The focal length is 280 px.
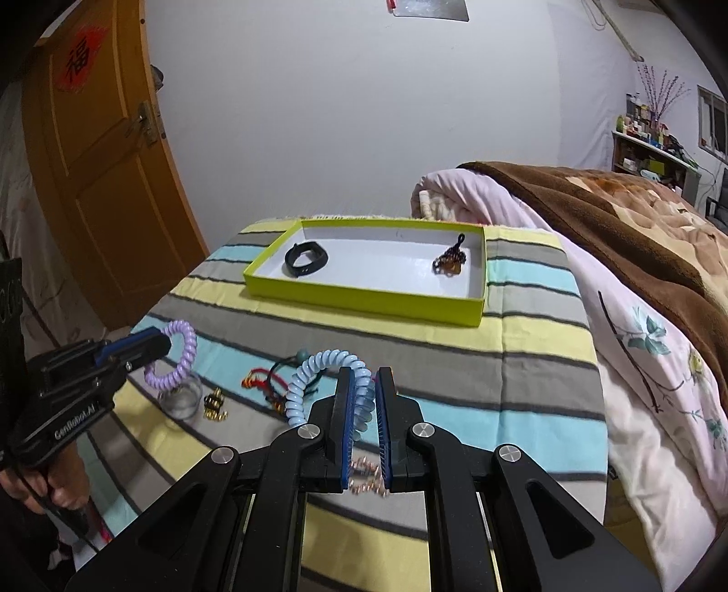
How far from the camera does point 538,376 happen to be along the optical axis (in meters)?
0.19

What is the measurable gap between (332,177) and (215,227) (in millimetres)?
654

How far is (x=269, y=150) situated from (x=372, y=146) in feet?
1.58

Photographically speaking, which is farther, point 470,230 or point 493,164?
point 493,164

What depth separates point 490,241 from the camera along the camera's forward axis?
0.36 m

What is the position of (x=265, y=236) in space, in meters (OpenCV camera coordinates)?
(-0.179, -0.128, 0.486)

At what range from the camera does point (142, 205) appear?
0.82 m

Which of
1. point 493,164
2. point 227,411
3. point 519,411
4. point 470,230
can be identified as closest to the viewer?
point 519,411

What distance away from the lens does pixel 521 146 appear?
1209 mm

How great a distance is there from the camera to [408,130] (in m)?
1.13

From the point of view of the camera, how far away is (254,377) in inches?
9.54

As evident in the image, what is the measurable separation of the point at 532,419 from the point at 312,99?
1323mm

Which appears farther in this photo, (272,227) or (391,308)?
(272,227)

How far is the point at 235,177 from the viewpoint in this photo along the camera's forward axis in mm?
1137

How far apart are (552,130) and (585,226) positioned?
4.369 feet

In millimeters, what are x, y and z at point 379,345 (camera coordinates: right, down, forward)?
(15, 36, 252)

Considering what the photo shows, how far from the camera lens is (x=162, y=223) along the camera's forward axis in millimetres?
891

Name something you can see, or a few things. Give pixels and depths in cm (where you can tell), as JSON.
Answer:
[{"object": "pinkish chain", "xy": [370, 477]}, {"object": "orange door", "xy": [105, 182]}, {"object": "clear glass ring", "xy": [180, 394]}, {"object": "red cord bracelet", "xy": [260, 384]}, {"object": "black wristband", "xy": [306, 260], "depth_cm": 38.4}, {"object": "light blue spiral hair tie", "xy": [319, 378]}]
